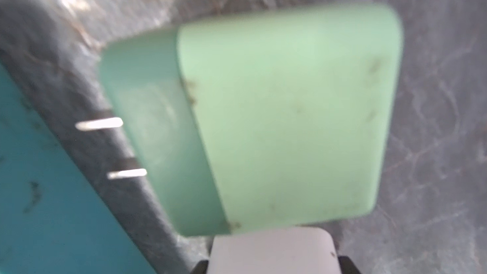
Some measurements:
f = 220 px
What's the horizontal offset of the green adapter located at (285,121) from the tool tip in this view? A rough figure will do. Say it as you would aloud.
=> Three millimetres to the right
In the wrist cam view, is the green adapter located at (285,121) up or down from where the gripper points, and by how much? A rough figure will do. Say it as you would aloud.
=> Seventy-five millimetres up
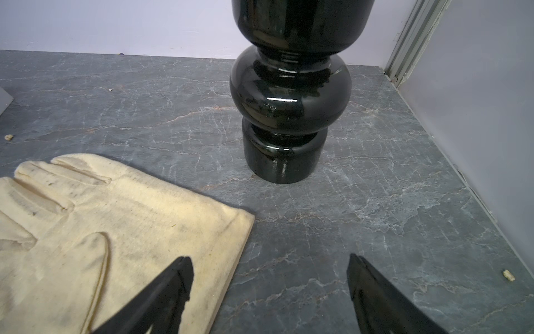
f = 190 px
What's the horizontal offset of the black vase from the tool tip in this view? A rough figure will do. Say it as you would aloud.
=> Fifteen millimetres to the right
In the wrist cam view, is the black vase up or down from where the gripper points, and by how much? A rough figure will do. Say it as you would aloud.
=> Sixty-nine millimetres up
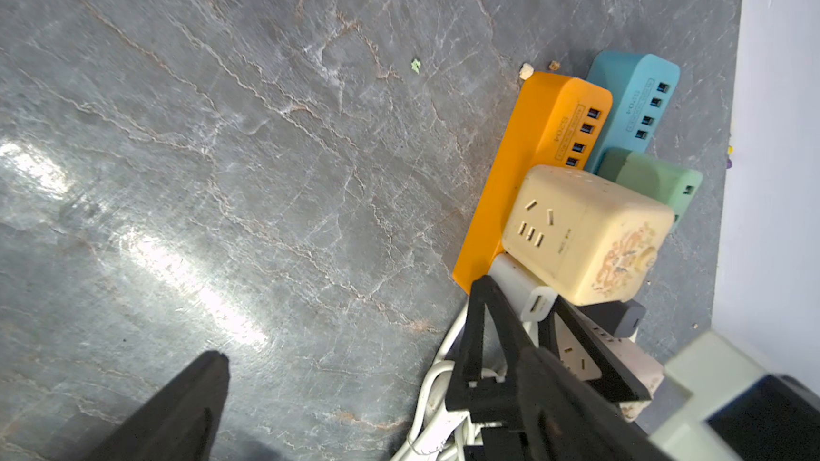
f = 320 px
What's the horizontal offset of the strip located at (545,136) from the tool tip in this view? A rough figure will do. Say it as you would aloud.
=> One hundred twelve millimetres to the right
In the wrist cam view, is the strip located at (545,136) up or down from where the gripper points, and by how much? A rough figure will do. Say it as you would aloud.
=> Twenty-four millimetres up
